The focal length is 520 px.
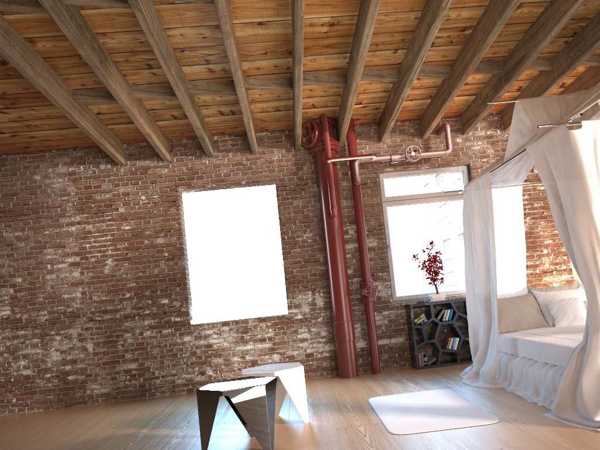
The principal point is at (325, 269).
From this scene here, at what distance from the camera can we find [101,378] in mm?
6703

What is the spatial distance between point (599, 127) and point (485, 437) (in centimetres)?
229

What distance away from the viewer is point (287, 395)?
583 centimetres

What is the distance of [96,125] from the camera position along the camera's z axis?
5.94m

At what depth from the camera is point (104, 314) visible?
22.2ft

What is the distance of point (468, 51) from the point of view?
5168mm

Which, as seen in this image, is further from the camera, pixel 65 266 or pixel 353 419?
pixel 65 266

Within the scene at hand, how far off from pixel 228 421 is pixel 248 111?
10.7ft

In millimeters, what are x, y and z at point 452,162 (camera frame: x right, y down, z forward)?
(1752, -1484, 7161)

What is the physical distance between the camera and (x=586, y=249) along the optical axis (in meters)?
3.62

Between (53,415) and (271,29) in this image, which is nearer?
(271,29)

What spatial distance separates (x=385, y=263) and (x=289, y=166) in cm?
187

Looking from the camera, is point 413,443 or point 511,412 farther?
point 511,412

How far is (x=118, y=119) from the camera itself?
20.1ft

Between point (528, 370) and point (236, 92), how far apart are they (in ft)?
13.3

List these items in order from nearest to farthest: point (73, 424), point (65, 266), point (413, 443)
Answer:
point (413, 443)
point (73, 424)
point (65, 266)

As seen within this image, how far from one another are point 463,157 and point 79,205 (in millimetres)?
5218

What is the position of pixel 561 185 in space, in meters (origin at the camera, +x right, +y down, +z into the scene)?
(1.73, -0.62, 3.80)

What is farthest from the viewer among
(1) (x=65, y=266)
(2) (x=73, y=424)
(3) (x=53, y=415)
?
(1) (x=65, y=266)

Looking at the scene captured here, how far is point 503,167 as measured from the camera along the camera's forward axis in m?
5.47

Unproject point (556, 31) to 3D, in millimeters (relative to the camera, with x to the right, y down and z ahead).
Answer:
(2081, -2160, 4684)

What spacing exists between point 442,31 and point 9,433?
19.6ft

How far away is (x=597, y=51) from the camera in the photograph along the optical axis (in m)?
5.74
